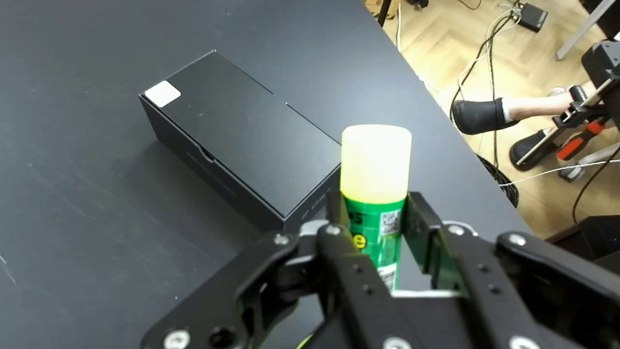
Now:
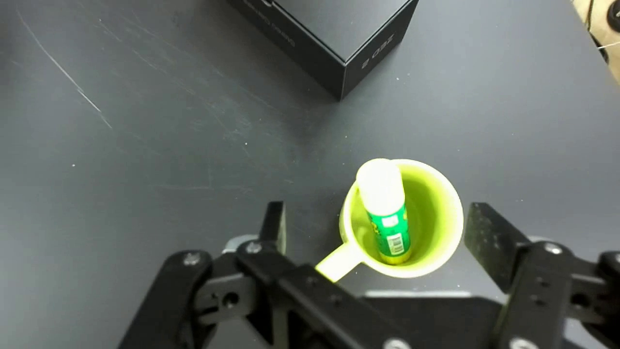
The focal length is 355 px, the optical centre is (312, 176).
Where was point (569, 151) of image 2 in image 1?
hidden
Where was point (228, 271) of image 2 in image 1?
on the gripper
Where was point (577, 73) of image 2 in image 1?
[494, 223]
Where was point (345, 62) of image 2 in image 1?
[284, 217]
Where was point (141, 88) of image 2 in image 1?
[63, 236]
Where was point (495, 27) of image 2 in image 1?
[420, 181]
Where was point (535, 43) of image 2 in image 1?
[455, 195]
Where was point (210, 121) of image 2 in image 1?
[138, 273]
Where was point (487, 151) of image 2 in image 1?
hidden
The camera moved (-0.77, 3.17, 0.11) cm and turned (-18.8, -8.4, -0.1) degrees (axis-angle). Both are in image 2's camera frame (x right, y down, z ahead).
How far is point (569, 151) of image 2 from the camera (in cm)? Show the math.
In image 1: hidden, so can't triangulate
Estimated depth ≈ 36.1 cm
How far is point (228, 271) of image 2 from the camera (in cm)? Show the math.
In image 1: it moves with the camera, so can't triangulate
Estimated depth ≈ 11.3 cm
